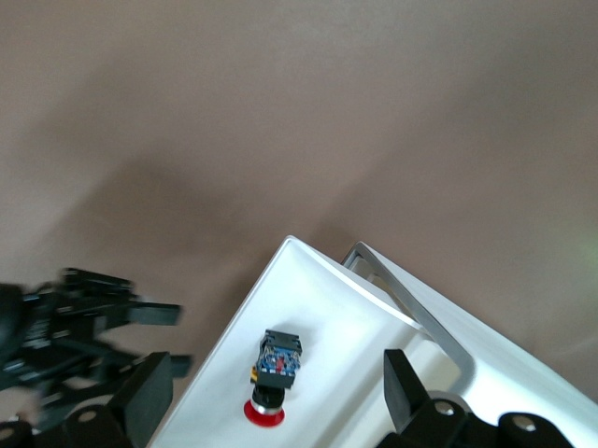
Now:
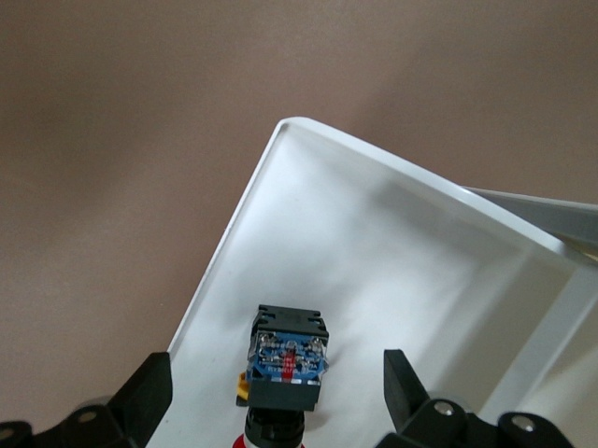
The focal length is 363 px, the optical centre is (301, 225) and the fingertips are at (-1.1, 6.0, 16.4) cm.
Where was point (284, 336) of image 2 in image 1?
[279, 349]
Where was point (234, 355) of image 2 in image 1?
[248, 352]
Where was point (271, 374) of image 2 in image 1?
[270, 369]
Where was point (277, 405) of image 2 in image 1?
[271, 385]
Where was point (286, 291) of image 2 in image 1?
[281, 320]
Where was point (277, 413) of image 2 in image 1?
[271, 388]
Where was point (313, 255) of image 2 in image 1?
[298, 305]
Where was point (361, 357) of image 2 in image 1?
[319, 359]
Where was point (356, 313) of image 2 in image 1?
[318, 338]
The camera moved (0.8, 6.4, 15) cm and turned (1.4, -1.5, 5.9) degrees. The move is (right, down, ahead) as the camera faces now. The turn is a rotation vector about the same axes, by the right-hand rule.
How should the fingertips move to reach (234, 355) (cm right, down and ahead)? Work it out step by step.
Same point in image 1: (248, 352)
Lens distortion: small
Corrected for the turn = (248, 352) rotated by (-1.4, 1.5, -5.9) degrees = (271, 366)
Parallax in x = 271 - 234 = 37 px
Pixels from centre = 271 - 301 = -30 px
Depth = (focal length · move right - pixels from centre · move ahead) / parallax = (363 · 0.8 - (-30) · 15) / 37 = (290.4 - (-450)) / 37 = 740.4 / 37 = 20.0 cm
Right of the camera = (x - centre x) · depth / focal length = (234 - 301) · 20.0 / 363 = -3.7 cm
Down from the camera = (y - centre y) · depth / focal length = (355 - 225) · 20.0 / 363 = 7.2 cm
From the fingertips = (right, down, depth) - fingertips = (-3.7, 7.2, 20.0) - (-1.1, 6.0, 16.4) = (-2.6, 1.2, 3.6) cm
Between the fingers? no
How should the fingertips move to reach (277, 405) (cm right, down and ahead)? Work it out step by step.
Same point in image 1: (271, 385)
Lens distortion: small
Corrected for the turn = (271, 385) rotated by (-1.4, 1.5, -5.9) degrees = (297, 397)
Parallax in x = 297 - 277 = 20 px
Pixels from centre = 297 - 301 = -4 px
Depth = (focal length · move right - pixels from centre · move ahead) / parallax = (363 · 0.8 - (-4) · 15) / 20 = (290.4 - (-60)) / 20 = 350.4 / 20 = 17.5 cm
Right of the camera = (x - centre x) · depth / focal length = (277 - 301) · 17.5 / 363 = -1.2 cm
Down from the camera = (y - centre y) · depth / focal length = (405 - 225) · 17.5 / 363 = 8.7 cm
From the fingertips = (right, down, depth) - fingertips = (-1.2, 8.7, 17.5) - (-1.1, 6.0, 16.4) = (-0.1, 2.7, 1.1) cm
Between the fingers? no
